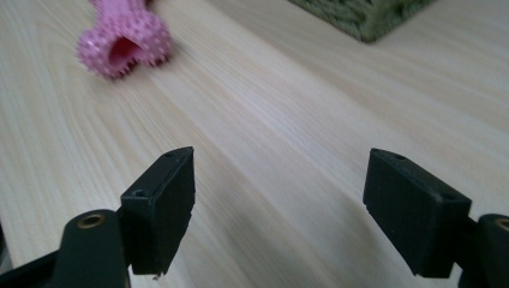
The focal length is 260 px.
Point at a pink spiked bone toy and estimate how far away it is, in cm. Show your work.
Position in the image: (127, 39)
Opposite edges: (79, 38), (171, 38)
Size in the image = 171 − 79 = 92 px
Real size ≈ 5.5 cm
Depth = focal length × real size / size in the image = 260 × 5.5 / 92 = 15.5 cm
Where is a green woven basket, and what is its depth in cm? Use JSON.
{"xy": [366, 18], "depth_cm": 15.1}
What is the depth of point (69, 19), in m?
0.229
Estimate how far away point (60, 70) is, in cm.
19.3
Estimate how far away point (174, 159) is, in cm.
8.5
